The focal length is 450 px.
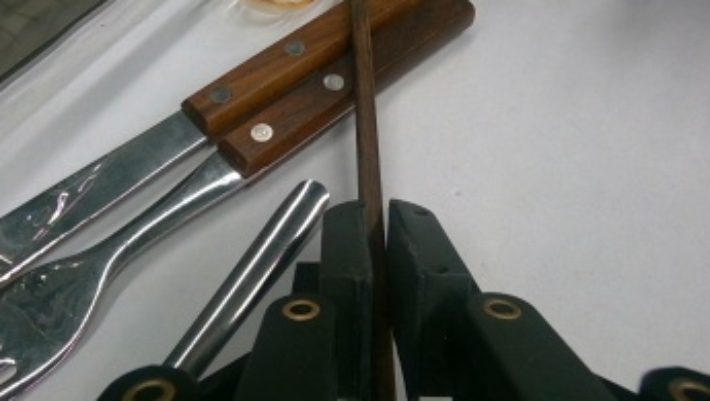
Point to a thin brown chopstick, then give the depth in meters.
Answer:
(365,118), 0.123 meters

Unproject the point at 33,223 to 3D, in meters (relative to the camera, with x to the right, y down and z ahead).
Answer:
(-0.076, 0.005, 0.101)

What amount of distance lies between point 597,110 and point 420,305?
10.9cm

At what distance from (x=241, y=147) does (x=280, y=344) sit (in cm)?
6.5

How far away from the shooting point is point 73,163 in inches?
4.55

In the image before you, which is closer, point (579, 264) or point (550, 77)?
point (579, 264)

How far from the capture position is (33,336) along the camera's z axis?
0.302 feet

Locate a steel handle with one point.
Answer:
[252, 272]

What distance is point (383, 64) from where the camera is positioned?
0.438 ft

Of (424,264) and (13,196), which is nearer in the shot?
(424,264)

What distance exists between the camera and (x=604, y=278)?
117mm

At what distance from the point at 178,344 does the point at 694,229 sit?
5.49 inches

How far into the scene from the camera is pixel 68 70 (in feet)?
0.429

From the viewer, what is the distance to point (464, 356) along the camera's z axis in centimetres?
6.7

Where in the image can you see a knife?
(309,56)

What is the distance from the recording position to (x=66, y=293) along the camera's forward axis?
0.318 ft

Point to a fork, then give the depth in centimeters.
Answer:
(350, 68), 13.1 centimeters

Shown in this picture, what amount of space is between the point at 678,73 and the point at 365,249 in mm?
144

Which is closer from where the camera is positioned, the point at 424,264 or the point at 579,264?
the point at 424,264

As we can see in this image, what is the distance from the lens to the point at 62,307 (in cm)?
9.6

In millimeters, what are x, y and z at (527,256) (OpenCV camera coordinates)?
(45, 14, 118)
